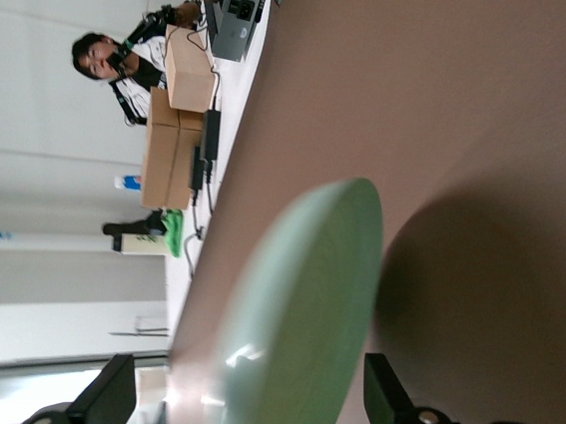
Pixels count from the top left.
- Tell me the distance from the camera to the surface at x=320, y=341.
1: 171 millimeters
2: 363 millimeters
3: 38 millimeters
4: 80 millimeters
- 1
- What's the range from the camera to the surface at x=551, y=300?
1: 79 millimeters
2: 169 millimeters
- 2
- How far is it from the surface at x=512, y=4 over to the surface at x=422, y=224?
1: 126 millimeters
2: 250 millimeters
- 1
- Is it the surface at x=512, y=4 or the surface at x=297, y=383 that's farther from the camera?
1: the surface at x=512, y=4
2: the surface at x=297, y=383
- 1
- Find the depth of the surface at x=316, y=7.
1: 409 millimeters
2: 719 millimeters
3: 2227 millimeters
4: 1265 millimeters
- 1
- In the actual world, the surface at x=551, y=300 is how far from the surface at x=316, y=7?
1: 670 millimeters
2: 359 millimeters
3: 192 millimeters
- 2
